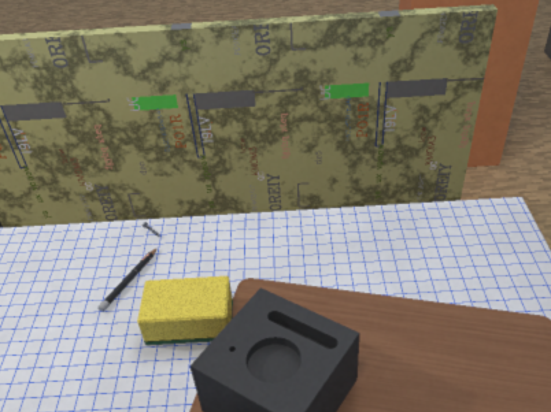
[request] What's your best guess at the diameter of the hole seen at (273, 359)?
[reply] 0.047 m
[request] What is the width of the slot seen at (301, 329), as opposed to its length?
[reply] 0.013 m
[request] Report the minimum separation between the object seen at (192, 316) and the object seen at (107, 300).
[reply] 0.042 m
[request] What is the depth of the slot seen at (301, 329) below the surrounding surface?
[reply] 0.018 m
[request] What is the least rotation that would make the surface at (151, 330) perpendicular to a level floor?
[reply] 0°
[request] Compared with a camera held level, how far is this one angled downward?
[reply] 39°
